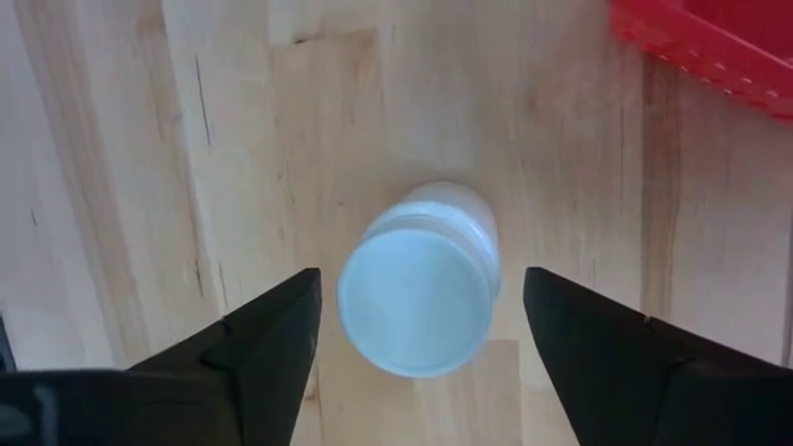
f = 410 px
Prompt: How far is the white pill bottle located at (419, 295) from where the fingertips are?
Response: The gap from the gripper tips to the white pill bottle located at (419, 295) is around 2.2 cm.

